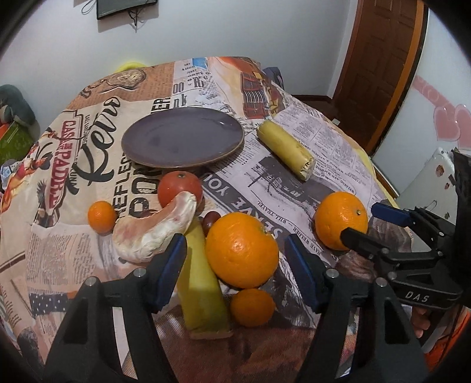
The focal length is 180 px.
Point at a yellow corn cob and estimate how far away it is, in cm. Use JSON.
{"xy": [296, 157], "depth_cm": 23.6}
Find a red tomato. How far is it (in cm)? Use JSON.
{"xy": [174, 182], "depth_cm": 17.0}
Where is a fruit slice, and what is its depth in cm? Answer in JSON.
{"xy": [138, 238], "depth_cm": 13.4}
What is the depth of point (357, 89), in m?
1.40
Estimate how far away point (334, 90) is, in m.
1.70
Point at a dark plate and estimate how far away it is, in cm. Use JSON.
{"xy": [179, 137], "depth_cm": 27.7}
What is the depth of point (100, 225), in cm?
15.5
